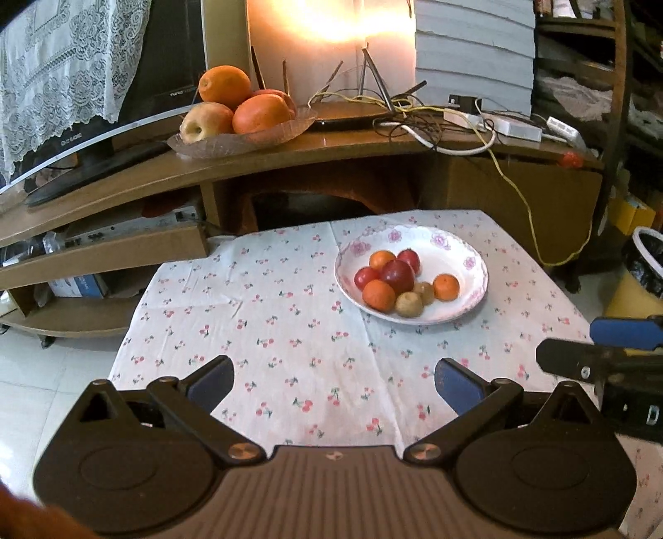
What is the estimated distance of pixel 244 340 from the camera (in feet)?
1.07

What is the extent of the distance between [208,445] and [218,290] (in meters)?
0.35

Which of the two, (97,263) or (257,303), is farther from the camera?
(97,263)

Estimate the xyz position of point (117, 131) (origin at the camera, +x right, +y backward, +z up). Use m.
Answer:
(-0.480, -0.495, 0.346)

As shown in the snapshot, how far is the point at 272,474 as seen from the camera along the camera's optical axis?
0.05 meters

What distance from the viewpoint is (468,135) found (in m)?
0.50

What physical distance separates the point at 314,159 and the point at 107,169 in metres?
0.47

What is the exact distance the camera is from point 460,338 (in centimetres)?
30.6

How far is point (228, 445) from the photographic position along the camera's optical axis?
62 mm

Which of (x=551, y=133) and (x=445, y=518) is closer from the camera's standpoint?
(x=445, y=518)

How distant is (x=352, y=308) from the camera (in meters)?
0.36

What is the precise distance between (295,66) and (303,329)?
0.69 meters

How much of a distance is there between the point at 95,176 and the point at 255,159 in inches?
16.06

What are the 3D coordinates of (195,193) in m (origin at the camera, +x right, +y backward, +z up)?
(-0.239, -0.478, 0.161)

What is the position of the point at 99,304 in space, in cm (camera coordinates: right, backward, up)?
(-56.2, -58.4, -4.2)

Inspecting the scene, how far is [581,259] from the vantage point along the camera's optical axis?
26.91 inches

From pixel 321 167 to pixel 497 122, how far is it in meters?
0.42

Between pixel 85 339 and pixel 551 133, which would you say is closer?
pixel 551 133

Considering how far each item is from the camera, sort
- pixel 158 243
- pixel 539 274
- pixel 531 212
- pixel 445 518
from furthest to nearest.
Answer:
pixel 531 212 > pixel 158 243 > pixel 539 274 > pixel 445 518

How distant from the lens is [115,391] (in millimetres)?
73

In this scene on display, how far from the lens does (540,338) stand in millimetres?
286

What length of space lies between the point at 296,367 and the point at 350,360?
2.13 inches

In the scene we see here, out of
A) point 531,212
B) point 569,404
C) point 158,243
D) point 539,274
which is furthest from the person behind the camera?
point 531,212
